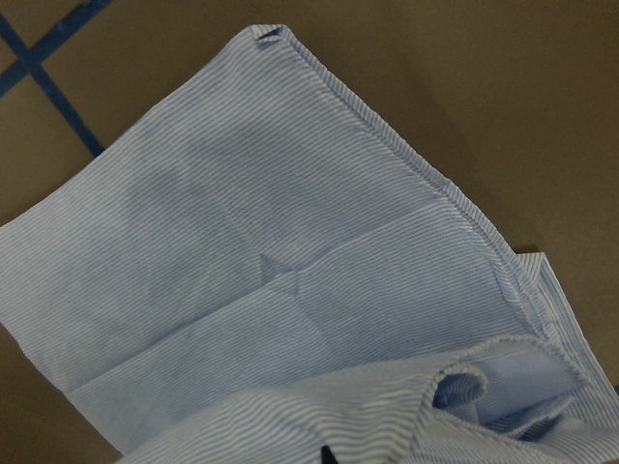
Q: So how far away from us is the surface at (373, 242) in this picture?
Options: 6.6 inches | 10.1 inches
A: 10.1 inches
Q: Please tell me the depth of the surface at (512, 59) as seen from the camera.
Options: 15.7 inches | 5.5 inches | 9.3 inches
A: 9.3 inches
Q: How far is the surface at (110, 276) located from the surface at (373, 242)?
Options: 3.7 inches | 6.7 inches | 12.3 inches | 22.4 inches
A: 6.7 inches
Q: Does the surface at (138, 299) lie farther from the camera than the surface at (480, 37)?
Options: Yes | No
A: Yes
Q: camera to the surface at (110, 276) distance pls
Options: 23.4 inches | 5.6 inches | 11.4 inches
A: 11.4 inches
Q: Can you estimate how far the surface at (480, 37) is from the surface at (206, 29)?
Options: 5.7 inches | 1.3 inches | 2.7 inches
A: 5.7 inches
